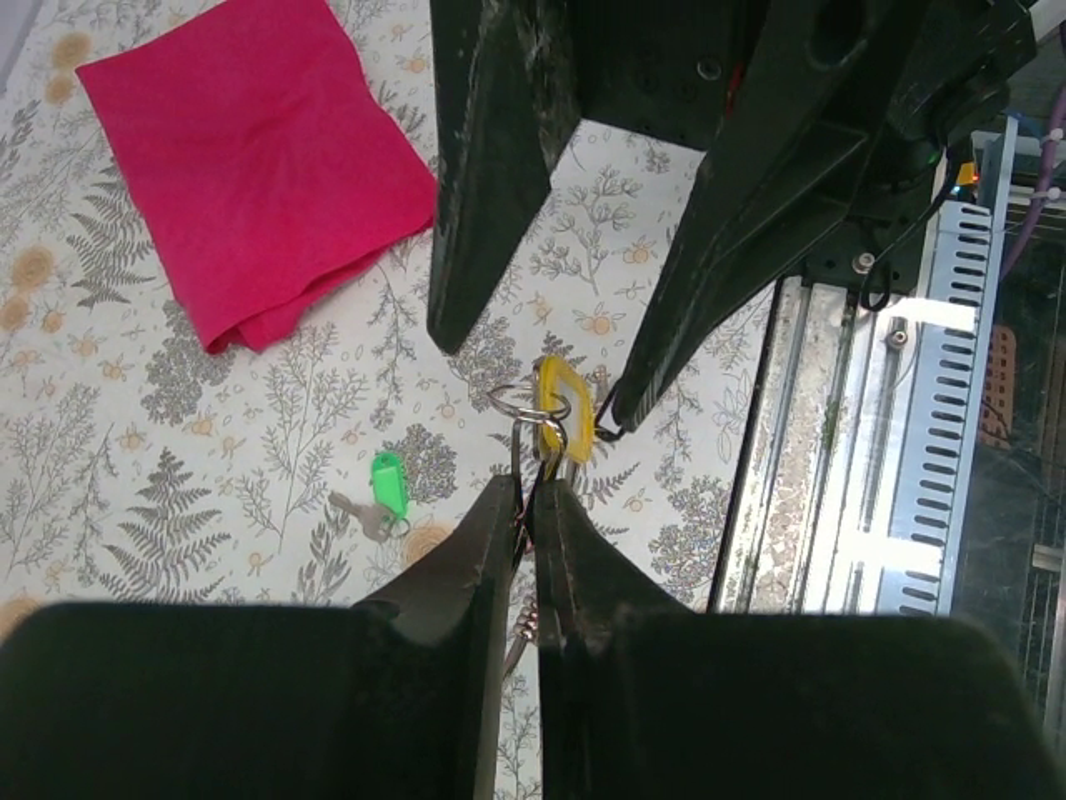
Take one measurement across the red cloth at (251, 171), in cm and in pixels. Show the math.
Real span ≈ 20.6 cm
Edges: (148, 219), (382, 111)
Apparent span = sqrt((382 - 148)^2 + (219 - 111)^2) = 258 px
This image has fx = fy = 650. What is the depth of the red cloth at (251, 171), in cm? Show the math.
Depth = focal length * real span / apparent span = 650 * 20.6 / 258 = 51.9 cm
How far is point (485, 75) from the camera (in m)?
0.126
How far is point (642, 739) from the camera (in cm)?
2.9
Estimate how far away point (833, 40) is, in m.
0.100
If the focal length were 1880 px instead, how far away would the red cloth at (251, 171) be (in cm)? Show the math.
Depth = focal length * real span / apparent span = 1880 * 20.6 / 258 = 150.1 cm
